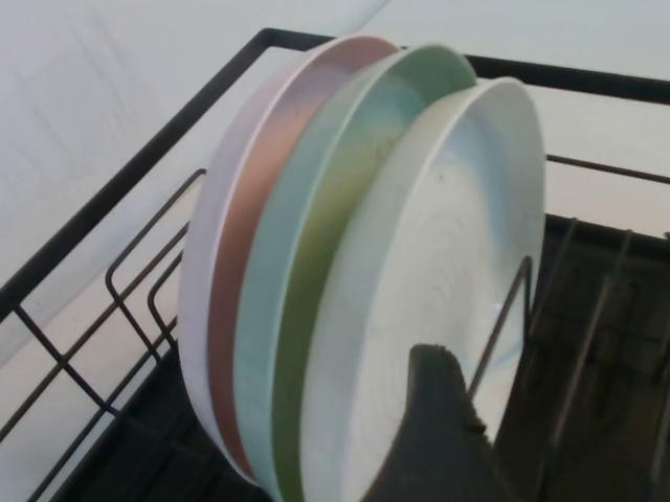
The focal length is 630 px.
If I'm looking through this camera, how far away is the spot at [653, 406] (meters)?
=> about 0.294 meters
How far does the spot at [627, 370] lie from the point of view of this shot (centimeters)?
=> about 31.0 centimeters
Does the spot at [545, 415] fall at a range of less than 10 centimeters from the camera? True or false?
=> false
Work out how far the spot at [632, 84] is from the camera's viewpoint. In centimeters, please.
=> about 33.2 centimeters
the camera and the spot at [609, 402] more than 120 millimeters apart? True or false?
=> true
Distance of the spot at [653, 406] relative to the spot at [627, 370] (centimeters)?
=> about 2.2 centimeters
